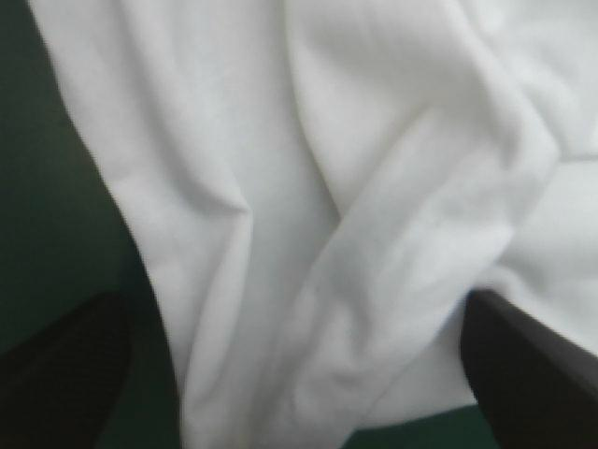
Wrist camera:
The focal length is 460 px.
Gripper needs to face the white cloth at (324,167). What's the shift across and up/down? Right by 5 mm, then up by 41 mm
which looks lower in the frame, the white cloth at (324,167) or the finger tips The finger tips
